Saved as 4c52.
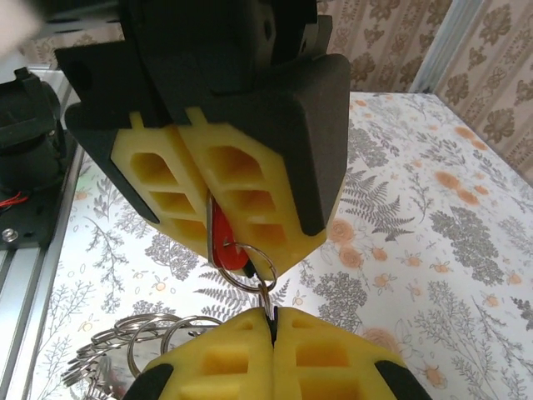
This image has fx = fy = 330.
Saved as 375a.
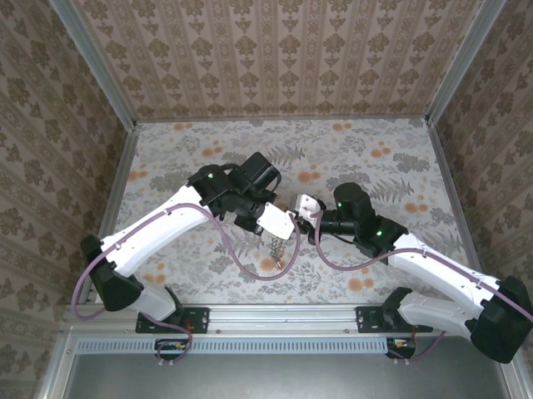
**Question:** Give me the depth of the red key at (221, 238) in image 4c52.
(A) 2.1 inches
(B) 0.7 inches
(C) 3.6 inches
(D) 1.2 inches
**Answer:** (C)

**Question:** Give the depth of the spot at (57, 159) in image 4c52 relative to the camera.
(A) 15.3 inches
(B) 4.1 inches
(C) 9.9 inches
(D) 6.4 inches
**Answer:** (A)

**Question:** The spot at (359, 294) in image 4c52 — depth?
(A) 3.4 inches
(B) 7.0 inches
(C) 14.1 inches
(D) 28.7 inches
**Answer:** (C)

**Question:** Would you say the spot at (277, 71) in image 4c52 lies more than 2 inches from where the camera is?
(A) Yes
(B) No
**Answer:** (A)

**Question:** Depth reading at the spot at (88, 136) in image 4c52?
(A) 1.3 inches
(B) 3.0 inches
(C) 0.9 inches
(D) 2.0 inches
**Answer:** (B)

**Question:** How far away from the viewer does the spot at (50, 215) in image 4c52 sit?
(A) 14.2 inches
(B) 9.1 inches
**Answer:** (A)

